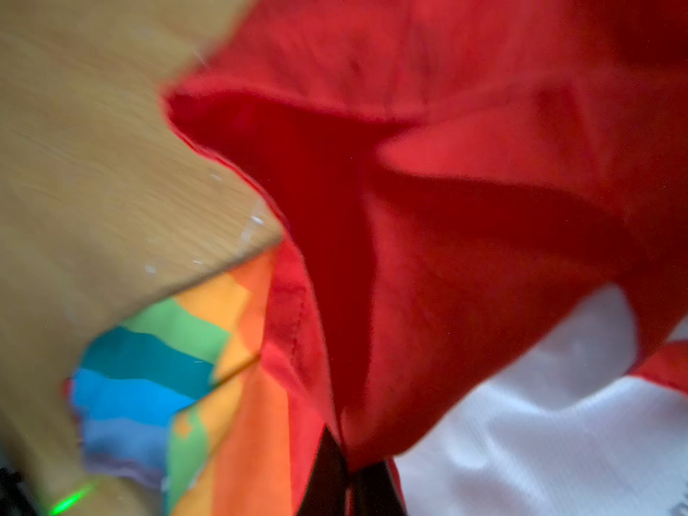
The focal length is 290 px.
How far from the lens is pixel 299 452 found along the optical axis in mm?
131

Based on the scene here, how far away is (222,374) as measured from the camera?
0.17 meters

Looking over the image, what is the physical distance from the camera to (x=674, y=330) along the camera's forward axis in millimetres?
96

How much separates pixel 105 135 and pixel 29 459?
15.65 inches

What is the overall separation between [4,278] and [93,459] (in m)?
0.26

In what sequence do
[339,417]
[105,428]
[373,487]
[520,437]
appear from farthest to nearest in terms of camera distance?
[105,428] → [520,437] → [339,417] → [373,487]

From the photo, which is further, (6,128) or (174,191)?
(6,128)

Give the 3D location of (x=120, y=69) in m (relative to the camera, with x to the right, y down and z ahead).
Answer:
(-0.173, -0.136, 0.222)

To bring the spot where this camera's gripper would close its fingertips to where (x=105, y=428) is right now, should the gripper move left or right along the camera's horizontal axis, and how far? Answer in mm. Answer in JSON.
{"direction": "left", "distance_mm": 189}

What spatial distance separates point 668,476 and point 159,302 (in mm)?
286

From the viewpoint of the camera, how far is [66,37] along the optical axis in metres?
0.25

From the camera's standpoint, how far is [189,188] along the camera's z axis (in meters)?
0.20

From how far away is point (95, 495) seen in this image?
29.9 cm

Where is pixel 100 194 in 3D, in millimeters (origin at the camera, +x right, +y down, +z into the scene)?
(-208, -51, 247)

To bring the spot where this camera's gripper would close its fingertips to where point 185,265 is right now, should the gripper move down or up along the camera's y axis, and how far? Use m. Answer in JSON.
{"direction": "up", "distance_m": 0.044}

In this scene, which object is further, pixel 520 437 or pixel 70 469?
pixel 70 469

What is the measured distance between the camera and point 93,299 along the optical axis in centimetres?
26.7

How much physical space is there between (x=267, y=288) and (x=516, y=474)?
13.5 cm

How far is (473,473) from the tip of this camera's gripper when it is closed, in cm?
7.1

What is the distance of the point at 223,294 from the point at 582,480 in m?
0.18

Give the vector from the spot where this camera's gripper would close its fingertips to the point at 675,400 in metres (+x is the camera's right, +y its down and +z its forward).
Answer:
(0.112, -0.005, 0.001)

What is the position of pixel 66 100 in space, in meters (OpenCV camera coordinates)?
(-0.247, -0.131, 0.256)

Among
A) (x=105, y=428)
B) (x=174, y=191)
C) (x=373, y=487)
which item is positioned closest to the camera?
(x=373, y=487)

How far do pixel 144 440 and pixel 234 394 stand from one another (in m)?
0.14

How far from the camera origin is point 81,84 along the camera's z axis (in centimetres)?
24.4

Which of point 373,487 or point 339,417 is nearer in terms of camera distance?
point 373,487

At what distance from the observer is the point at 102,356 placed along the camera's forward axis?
0.738ft
